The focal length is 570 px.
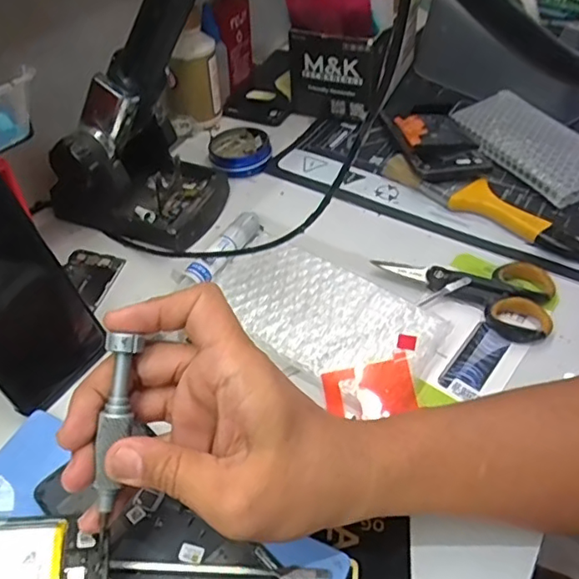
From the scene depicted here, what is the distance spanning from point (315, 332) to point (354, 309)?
0.034 meters

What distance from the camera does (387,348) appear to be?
38.3 cm

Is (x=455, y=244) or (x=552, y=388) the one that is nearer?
(x=552, y=388)

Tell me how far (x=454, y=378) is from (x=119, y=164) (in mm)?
311

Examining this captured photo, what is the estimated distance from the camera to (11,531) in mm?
273

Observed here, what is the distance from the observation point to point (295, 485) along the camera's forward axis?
9.59 inches

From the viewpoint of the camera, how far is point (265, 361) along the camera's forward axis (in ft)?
0.850

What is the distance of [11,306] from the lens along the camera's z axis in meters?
0.353

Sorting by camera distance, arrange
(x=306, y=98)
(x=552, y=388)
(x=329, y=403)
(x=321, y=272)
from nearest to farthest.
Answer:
1. (x=552, y=388)
2. (x=329, y=403)
3. (x=321, y=272)
4. (x=306, y=98)

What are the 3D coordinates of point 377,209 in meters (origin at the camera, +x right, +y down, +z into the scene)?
(0.082, -0.074, 0.527)

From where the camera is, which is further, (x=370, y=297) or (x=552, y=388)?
(x=370, y=297)

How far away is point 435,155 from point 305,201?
5.13 inches

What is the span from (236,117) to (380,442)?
18.68 inches

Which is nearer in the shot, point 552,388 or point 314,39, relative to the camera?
point 552,388

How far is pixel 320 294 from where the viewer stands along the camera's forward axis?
42.3 cm

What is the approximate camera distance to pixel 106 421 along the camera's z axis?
10.38 inches

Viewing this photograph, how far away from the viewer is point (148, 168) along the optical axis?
53.2cm

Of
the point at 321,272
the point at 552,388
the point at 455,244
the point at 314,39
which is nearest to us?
the point at 552,388

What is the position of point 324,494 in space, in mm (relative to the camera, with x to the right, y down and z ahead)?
(15, 91, 252)

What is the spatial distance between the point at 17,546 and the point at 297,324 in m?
0.217

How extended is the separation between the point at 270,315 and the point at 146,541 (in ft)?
0.557

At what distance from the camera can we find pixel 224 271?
1.464 ft

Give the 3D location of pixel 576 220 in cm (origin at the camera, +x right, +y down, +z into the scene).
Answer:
(26.0, -6.2, 51.4)
